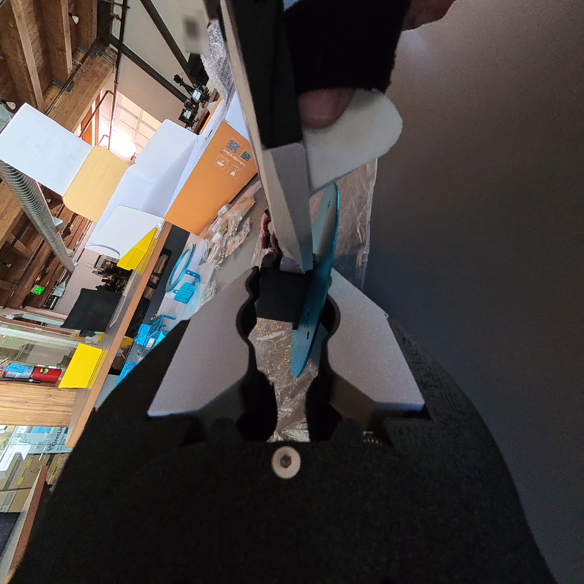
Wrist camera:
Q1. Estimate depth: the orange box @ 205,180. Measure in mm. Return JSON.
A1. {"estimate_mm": 453}

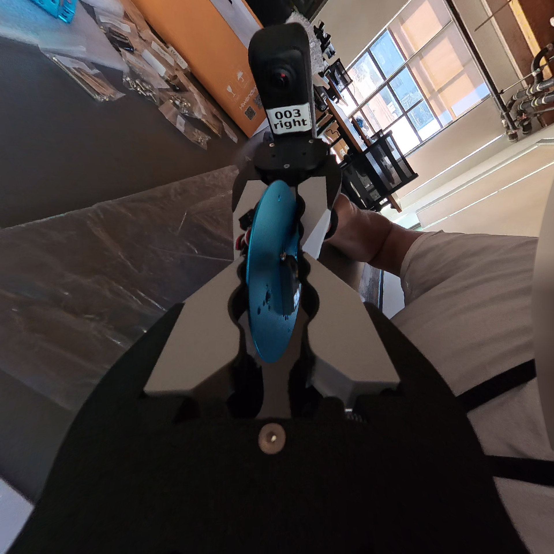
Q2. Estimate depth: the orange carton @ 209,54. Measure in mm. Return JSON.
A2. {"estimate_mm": 349}

